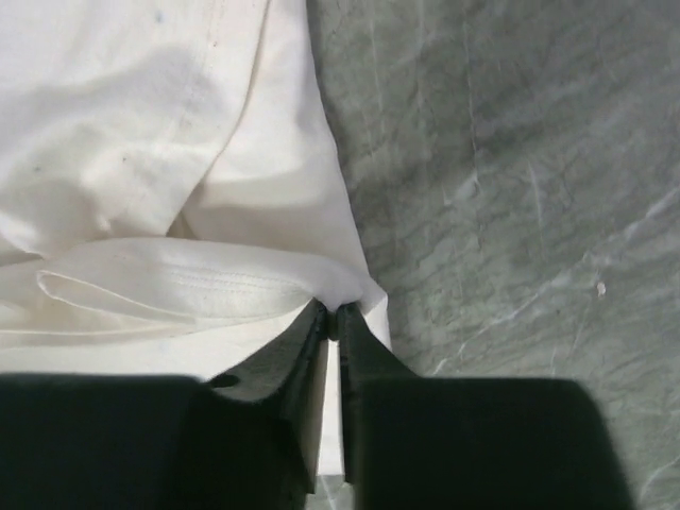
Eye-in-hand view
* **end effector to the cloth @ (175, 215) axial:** 3.7 cm
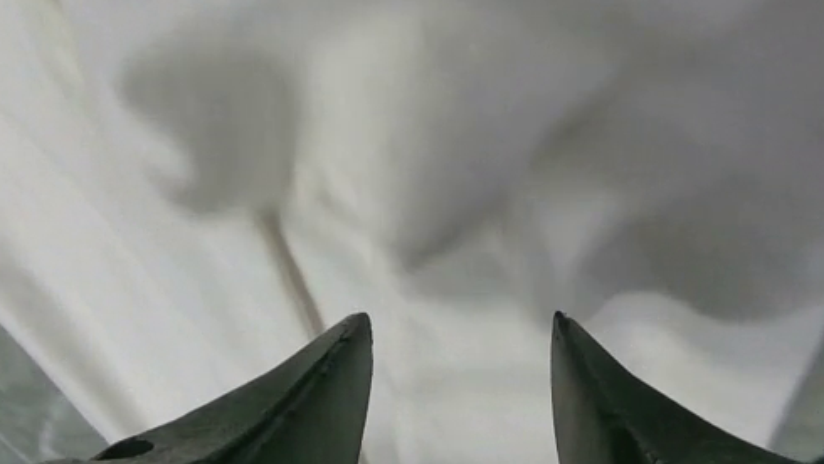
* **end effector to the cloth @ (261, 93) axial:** 3.8 cm
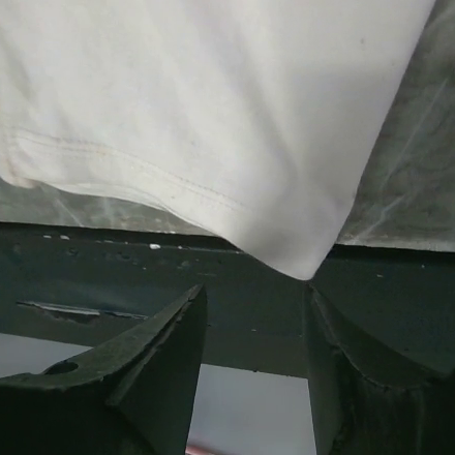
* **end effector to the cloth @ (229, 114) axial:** 3.7 cm
